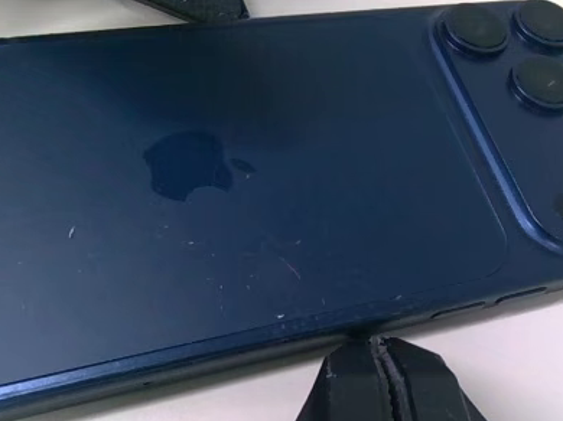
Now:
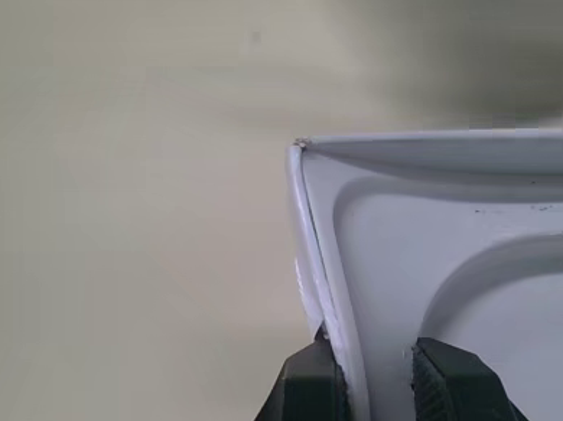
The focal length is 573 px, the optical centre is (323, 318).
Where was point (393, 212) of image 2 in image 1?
out of view
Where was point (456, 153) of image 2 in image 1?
out of view
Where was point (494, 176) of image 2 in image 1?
out of view
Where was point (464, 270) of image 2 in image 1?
out of view
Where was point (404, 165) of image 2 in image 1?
out of view
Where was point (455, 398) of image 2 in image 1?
on the gripper
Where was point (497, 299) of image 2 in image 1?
out of view
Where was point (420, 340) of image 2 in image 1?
on the gripper
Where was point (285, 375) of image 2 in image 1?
on the gripper
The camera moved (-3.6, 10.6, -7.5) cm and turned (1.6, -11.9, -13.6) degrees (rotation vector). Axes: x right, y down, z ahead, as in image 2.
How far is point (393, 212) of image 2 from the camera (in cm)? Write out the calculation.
In image 1: out of view, so can't triangulate
Estimated depth ≈ 10.8 cm
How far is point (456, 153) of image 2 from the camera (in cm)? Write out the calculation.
In image 1: out of view, so can't triangulate
Estimated depth ≈ 11.2 cm
